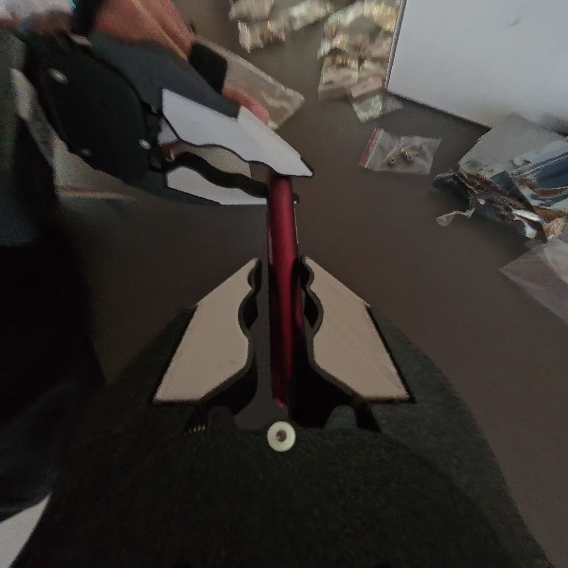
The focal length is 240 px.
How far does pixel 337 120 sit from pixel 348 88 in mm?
40

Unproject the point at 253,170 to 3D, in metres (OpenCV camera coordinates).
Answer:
(-0.030, -0.112, 0.236)

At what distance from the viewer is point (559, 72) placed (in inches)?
6.18

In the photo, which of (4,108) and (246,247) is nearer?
(4,108)

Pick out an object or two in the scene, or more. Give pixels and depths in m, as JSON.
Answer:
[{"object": "red strip", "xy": [371, 149], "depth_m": 0.221}, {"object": "white box", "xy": [491, 55], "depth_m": 0.172}, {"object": "dark tabletop", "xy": [384, 276], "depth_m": 0.183}]

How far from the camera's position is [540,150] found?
0.539 ft

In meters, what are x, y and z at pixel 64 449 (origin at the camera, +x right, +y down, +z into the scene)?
(-0.182, 0.136, 0.197)

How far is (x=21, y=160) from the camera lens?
99 millimetres

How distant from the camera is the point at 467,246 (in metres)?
0.18

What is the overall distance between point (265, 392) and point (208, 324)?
108 mm

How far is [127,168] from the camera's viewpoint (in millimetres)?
168

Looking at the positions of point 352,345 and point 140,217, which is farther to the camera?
point 140,217

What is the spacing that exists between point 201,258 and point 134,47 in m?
0.14

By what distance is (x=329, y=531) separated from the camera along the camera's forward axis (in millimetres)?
39

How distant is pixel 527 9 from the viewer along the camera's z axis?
14.7 centimetres

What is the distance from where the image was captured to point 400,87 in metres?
0.23

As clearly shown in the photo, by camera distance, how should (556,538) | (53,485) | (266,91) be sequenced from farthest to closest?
1. (266,91)
2. (53,485)
3. (556,538)

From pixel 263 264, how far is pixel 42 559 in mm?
178
